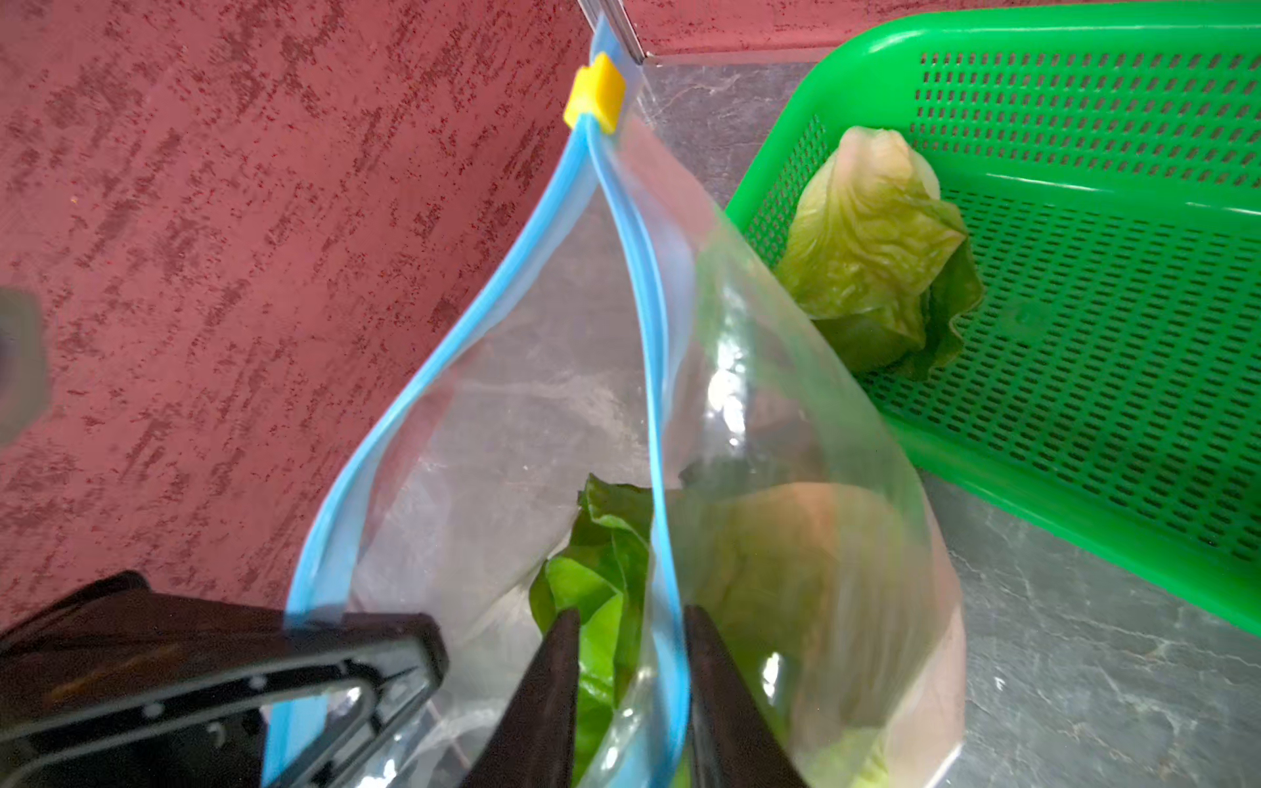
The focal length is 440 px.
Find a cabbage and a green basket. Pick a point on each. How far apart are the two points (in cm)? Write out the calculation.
Cabbage: at (877, 264), depth: about 25.4 cm
Green basket: at (1079, 116), depth: about 28.0 cm
Offset in the image plane: about 17.1 cm
Depth offset = 28.0 - 25.4 = 2.6 cm
Straight-line distance = sqrt(offset in the image plane^2 + depth offset^2) = sqrt(17.1^2 + 2.6^2) = 17.3 cm
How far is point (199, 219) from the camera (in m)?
0.364
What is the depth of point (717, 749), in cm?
6.3
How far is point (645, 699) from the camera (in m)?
0.092
